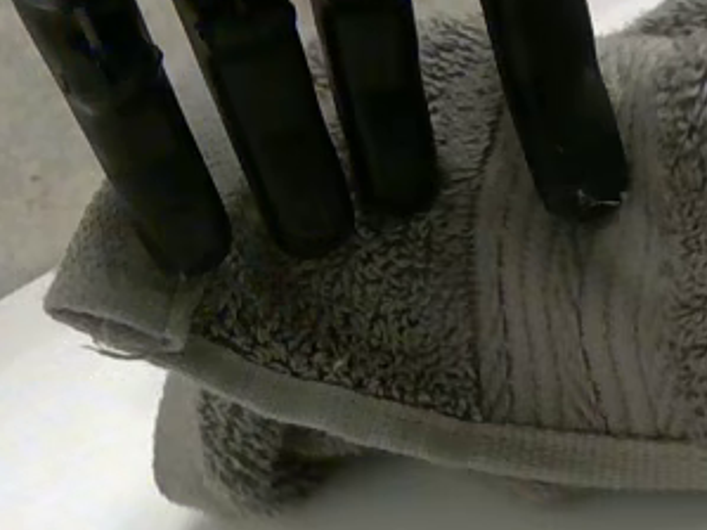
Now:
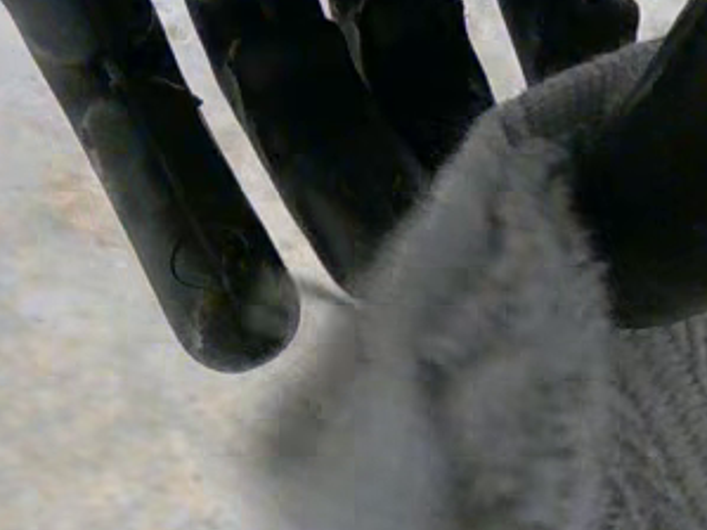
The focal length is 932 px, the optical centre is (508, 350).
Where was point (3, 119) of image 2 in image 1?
out of view
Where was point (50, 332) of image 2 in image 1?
out of view
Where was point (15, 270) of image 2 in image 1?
out of view
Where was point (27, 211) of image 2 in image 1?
out of view
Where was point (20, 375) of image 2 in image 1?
out of view
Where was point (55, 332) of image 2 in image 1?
out of view
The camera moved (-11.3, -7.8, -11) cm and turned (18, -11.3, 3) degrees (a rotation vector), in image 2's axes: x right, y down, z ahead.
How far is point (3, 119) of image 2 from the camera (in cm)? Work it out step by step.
In image 1: out of view, so can't triangulate
Estimated depth ≈ 61.2 cm
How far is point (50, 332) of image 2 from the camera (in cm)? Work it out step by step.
In image 1: out of view, so can't triangulate
Estimated depth ≈ 61.0 cm
